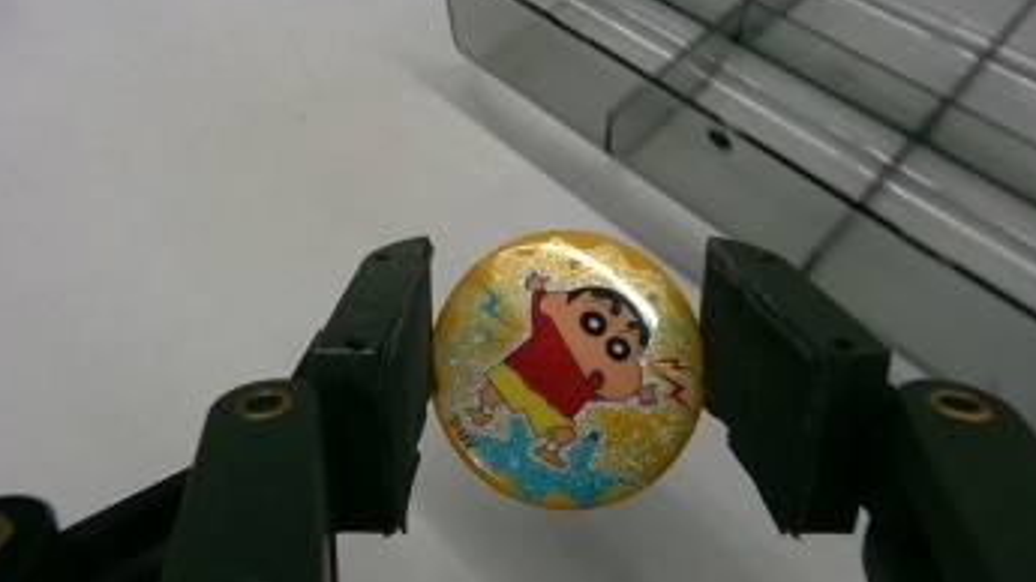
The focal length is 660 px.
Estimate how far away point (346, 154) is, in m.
0.194
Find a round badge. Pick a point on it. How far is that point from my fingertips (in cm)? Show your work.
Where the fingertips would meet: at (561, 283), depth ≈ 11.2 cm
Round badge: at (569, 373), depth ≈ 8.6 cm
Forward = object depth - fingertip depth = 8.6 - 11.2 = -2.6 cm
Right of the fingertips ≈ -0.1 cm
Down from the fingertips ≈ 1.0 cm
Distance = sqrt(forward^2 + right^2 + down^2) = sqrt((-2.6)^2 + (-0.1)^2 + 1.0^2) = 2.8 cm
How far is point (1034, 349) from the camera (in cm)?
11.5
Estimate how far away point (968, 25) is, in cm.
20.2
